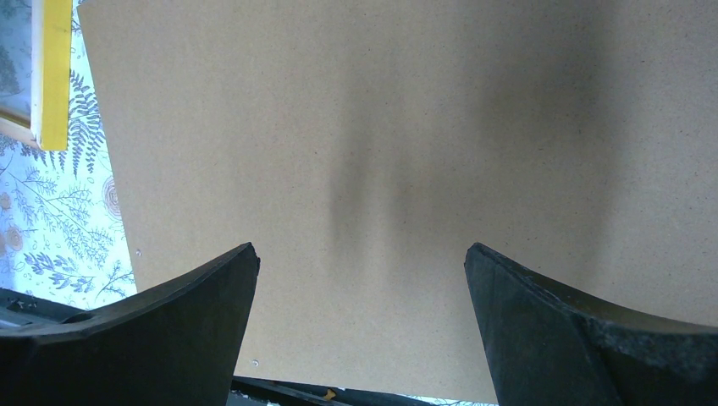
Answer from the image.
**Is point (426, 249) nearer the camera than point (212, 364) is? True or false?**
false

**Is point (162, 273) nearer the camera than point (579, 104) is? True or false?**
false

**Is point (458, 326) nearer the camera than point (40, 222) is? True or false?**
true

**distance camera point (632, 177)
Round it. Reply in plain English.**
In camera coordinates, point (632, 177) has a depth of 7 inches.

